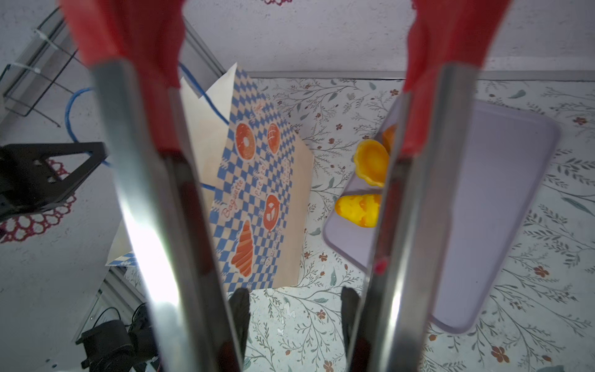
Estimate how far from the lens the yellow bun @ [357, 210] is. Report lengths in inches. Answer: From where the picture was taken, the yellow bun @ [357, 210] is about 15.4 inches away.
What distance is the orange tart @ [372, 165] from the camera at in inches? Answer: Relative to the camera, the orange tart @ [372, 165] sits at a depth of 15.7 inches.
Tell me if pixel [496, 258] is farther away than pixel [327, 207]. Write 1 for yes and 0 for no. Answer: 0
Which of pixel [274, 17] and pixel [372, 193] is at the front, depth-wise? Answer: Of pixel [274, 17] and pixel [372, 193], the camera is closer to pixel [372, 193].
